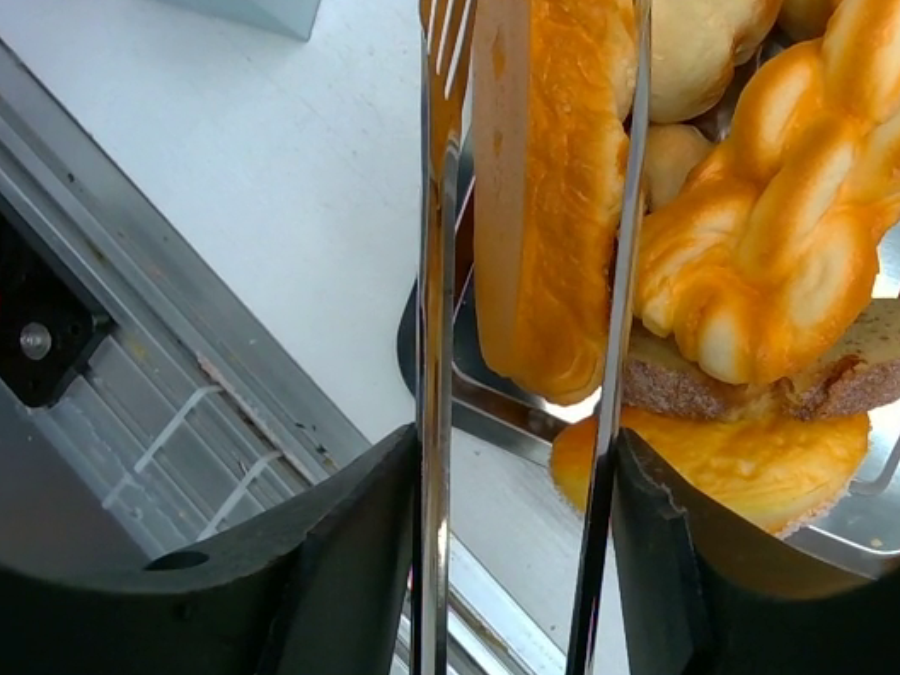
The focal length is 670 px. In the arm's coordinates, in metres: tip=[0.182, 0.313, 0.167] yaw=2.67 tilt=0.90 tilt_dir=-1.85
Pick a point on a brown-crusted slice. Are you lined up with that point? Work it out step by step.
Brown-crusted slice: at (868, 369)
Going straight down, the gripper lands at: (591, 411)
Error right in the picture ≈ 0.090 m
Error up in the picture ≈ 0.018 m
Picture right, in the arm's axes = (cos(yaw), sin(yaw)) = (cos(2.67), sin(2.67)) = (-0.891, 0.454)
Picture up, in the arm's axes = (-sin(yaw), cos(yaw)) = (-0.454, -0.891)
Move = error right · picture right + error up · picture up = 0.090 · (-0.891, 0.454) + 0.018 · (-0.454, -0.891) = (-0.088, 0.025) m
New position = tip + move = (0.182, 0.313) + (-0.088, 0.025) = (0.094, 0.338) m
Distance to move = √((-0.088)² + 0.025²) = 0.091 m
Lined up (within 0.02 m)? 0.091 ≥ 0.02, so no
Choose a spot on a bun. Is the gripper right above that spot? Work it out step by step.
Bun: at (757, 265)
Going straight down, the gripper lands at: (591, 411)
Error right in the picture ≈ 0.056 m
Error up in the picture ≈ 0.047 m
Picture right, in the arm's axes = (cos(yaw), sin(yaw)) = (cos(2.67), sin(2.67)) = (-0.891, 0.454)
Picture up, in the arm's axes = (-sin(yaw), cos(yaw)) = (-0.454, -0.891)
Move = error right · picture right + error up · picture up = 0.056 · (-0.891, 0.454) + 0.047 · (-0.454, -0.891) = (-0.071, -0.016) m
New position = tip + move = (0.182, 0.313) + (-0.071, -0.016) = (0.111, 0.297) m
Distance to move = √((-0.071)² + (-0.016)²) = 0.073 m
Lined up (within 0.02 m)? 0.073 ≥ 0.02, so no
